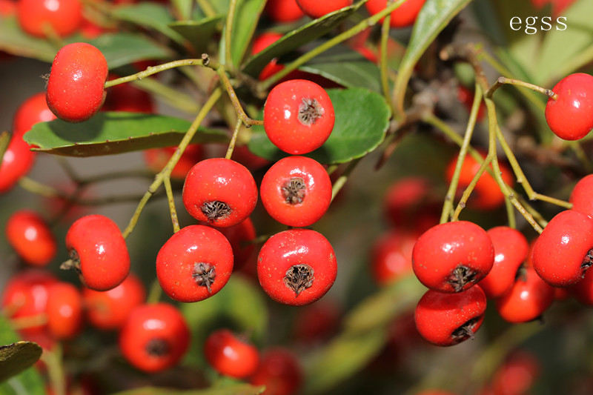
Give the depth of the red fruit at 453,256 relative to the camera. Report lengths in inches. 2.9 in
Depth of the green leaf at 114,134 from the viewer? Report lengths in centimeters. 8.6 cm
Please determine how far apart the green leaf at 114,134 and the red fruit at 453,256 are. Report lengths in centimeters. 3.6 cm
